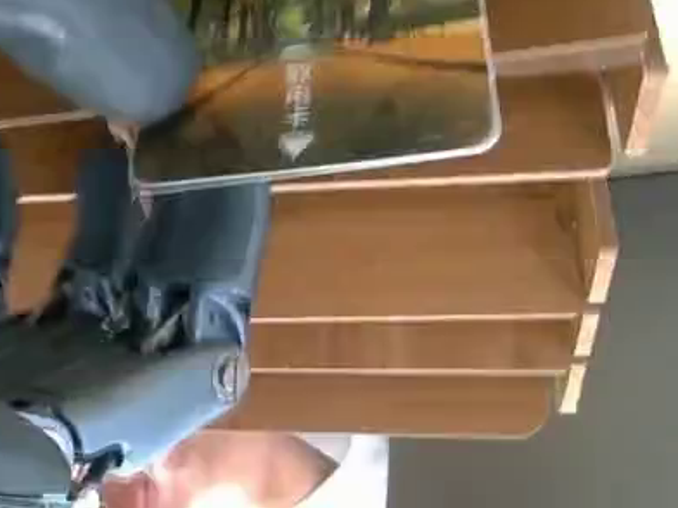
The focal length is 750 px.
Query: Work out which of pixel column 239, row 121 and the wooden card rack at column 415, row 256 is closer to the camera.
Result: pixel column 239, row 121
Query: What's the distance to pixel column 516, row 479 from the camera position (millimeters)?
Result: 348 millimeters
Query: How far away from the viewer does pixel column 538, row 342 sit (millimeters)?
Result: 219 millimeters
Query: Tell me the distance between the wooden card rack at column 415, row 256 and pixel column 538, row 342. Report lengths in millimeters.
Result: 43 millimeters
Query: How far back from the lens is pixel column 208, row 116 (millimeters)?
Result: 109 millimeters
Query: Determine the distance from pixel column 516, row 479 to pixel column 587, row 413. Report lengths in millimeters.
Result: 43 millimeters
